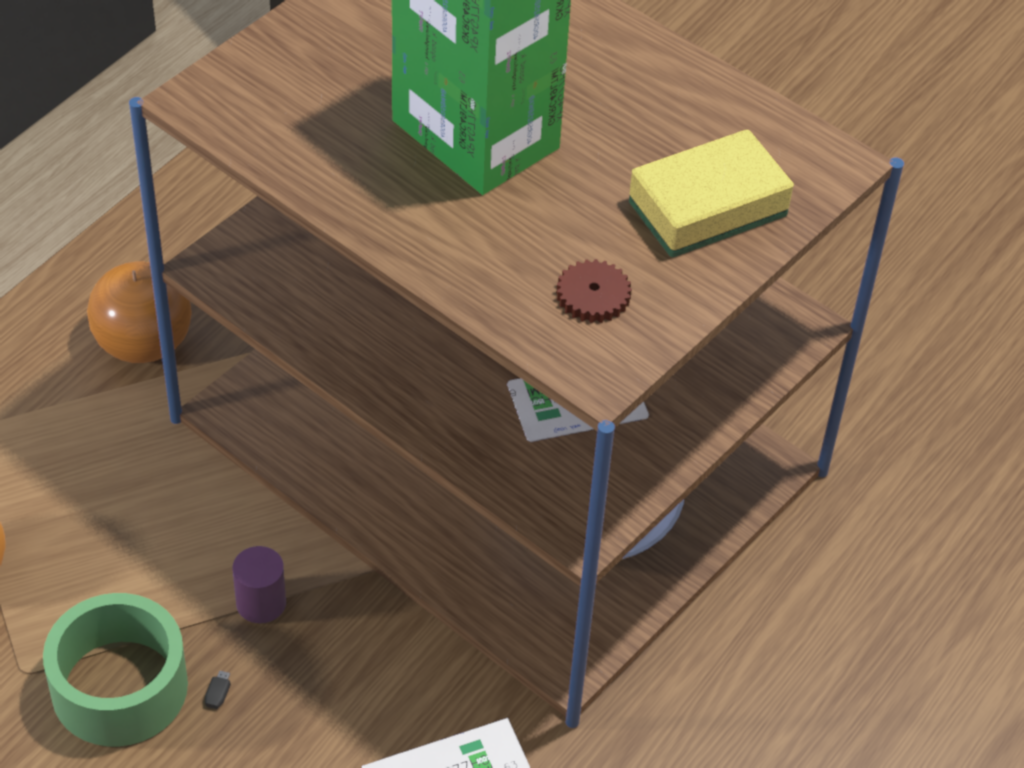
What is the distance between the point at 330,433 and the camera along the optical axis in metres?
1.684

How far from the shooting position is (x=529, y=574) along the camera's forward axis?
5.277ft

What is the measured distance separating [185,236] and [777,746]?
25.82 inches

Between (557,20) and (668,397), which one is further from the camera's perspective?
(668,397)

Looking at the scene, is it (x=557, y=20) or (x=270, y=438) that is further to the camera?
(x=270, y=438)

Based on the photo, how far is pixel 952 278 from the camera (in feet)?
5.997

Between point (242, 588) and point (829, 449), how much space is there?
1.483 feet

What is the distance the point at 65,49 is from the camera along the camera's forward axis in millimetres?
3030

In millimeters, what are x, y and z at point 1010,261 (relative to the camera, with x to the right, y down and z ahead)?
(417, -102, 1843)

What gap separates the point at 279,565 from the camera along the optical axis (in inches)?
61.52

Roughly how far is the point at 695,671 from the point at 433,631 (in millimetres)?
190

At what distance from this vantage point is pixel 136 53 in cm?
315.9

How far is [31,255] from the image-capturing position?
2903 millimetres

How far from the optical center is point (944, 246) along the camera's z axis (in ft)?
6.073

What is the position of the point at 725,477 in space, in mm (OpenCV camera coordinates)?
(162, 71, 1672)

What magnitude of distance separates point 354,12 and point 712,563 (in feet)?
1.562

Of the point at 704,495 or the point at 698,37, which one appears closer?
the point at 704,495
